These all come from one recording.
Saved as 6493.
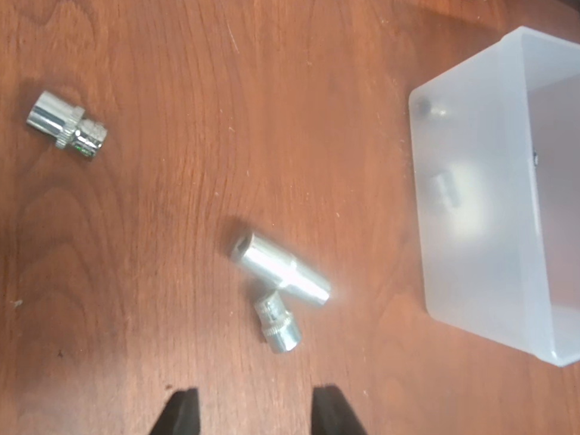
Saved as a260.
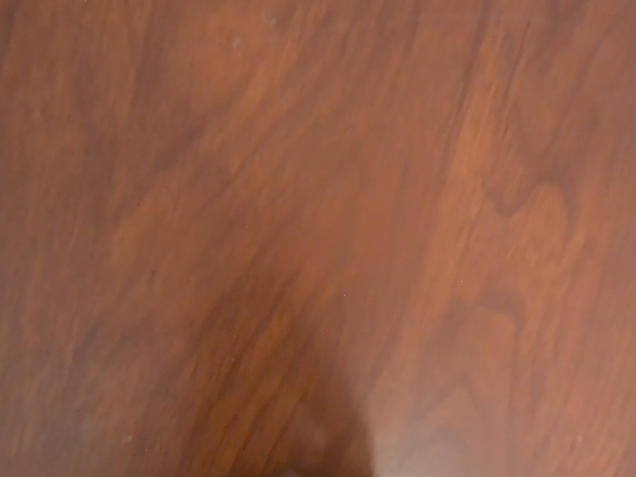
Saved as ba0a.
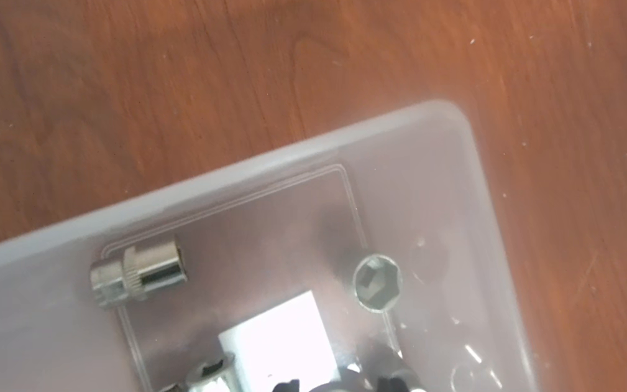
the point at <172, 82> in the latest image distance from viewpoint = 0.15 m.
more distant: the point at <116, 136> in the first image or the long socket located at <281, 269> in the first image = The long socket located at <281, 269> in the first image.
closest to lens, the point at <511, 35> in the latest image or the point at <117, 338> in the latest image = The point at <117, 338> in the latest image.
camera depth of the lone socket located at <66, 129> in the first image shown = 0.14 m.
